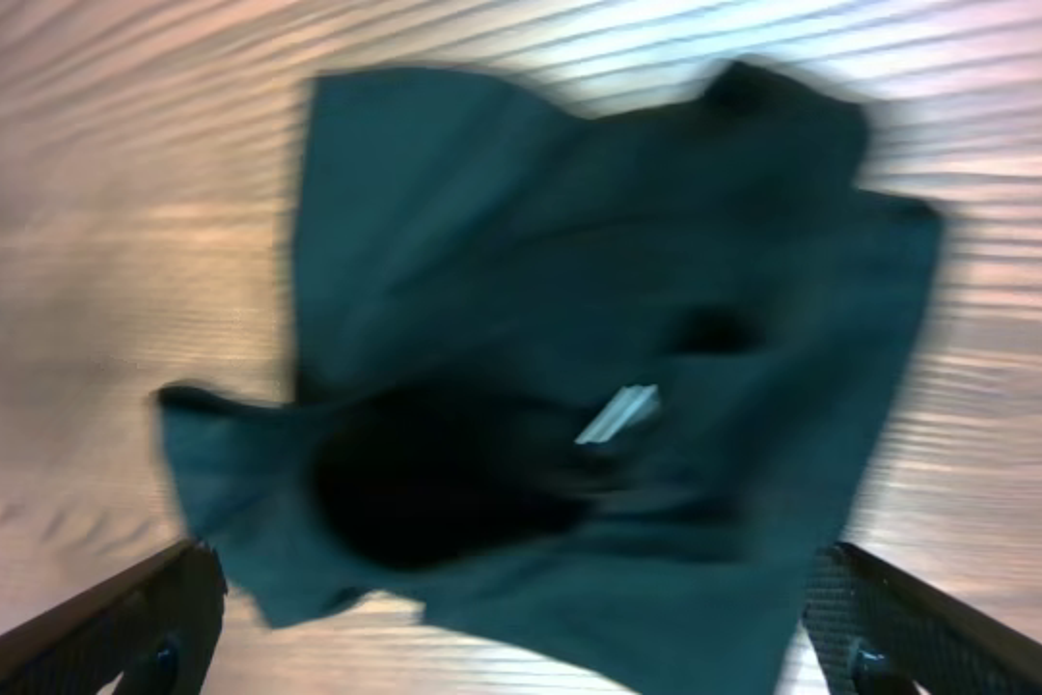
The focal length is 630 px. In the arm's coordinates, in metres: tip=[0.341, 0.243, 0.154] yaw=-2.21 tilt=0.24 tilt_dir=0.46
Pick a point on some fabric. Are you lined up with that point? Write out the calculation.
Fabric: at (550, 257)
Spot straight below the gripper: (599, 319)
Gap right in the picture ≈ -0.018 m
Gap up in the picture ≈ 0.021 m
Picture right, in the arm's axes = (cos(yaw), sin(yaw)) = (cos(-2.21), sin(-2.21)) = (-0.597, -0.803)
Picture up, in the arm's axes = (-sin(yaw), cos(yaw)) = (0.803, -0.597)
Move = gap right × picture right + gap up × picture up = -0.018 × (-0.597, -0.803) + 0.021 × (0.803, -0.597) = (0.028, 0.002) m
Target = tip + move = (0.341, 0.243) + (0.028, 0.002) = (0.369, 0.245) m
Distance to move = √(0.028² + 0.002²) = 0.028 m
Lined up (within 0.02 m)? 0.028 ≥ 0.02, so no
